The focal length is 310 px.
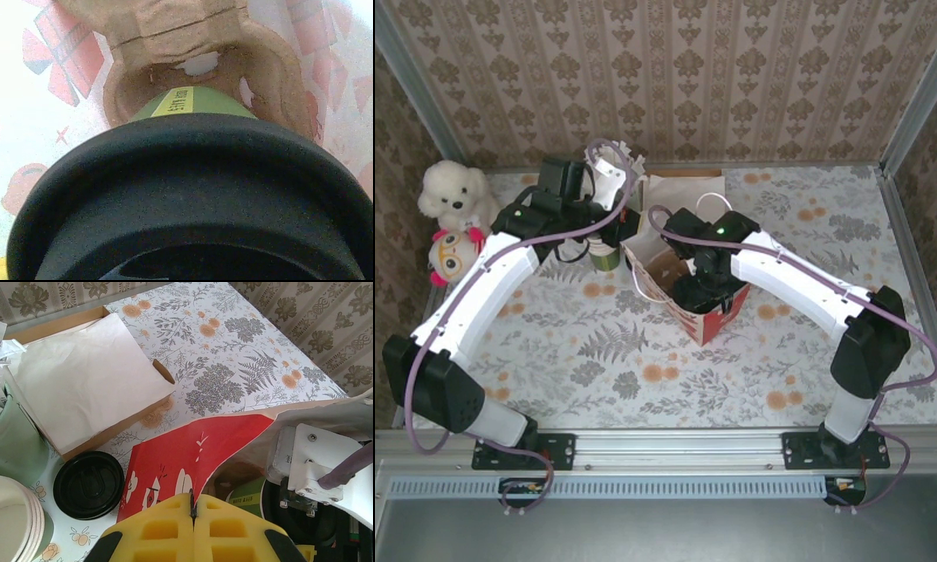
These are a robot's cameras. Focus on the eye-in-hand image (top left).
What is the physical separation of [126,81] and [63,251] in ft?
0.360

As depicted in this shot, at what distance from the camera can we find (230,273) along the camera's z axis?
6.5 centimetres

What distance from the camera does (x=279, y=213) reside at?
0.171ft

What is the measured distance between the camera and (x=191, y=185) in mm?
54

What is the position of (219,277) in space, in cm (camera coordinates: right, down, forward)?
(0.7, 2.9, 6.4)

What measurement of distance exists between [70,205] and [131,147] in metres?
0.020

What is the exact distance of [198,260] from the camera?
6.5cm

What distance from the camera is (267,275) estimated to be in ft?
0.221

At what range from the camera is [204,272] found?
0.211 ft

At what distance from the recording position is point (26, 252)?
0.066 m

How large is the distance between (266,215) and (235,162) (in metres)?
0.012

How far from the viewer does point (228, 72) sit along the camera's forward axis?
157mm

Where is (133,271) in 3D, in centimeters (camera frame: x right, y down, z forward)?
(-1.1, 2.7, 6.4)

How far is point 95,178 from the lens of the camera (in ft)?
0.201

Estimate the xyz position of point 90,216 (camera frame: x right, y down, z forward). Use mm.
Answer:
(-18, 14, 57)

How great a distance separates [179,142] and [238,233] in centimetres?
1.9

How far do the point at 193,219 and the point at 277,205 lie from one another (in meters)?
0.016
